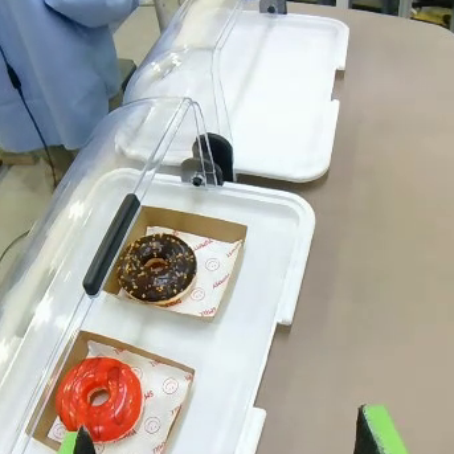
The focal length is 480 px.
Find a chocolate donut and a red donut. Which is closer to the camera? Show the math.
Chocolate donut: pixel (158, 268), depth ≈ 55.5 cm
Red donut: pixel (107, 420), depth ≈ 46.1 cm
Compare the depths: 46.1 < 55.5
Answer: red donut
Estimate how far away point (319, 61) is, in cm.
76.0
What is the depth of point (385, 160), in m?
0.634
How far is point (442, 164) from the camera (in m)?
0.619
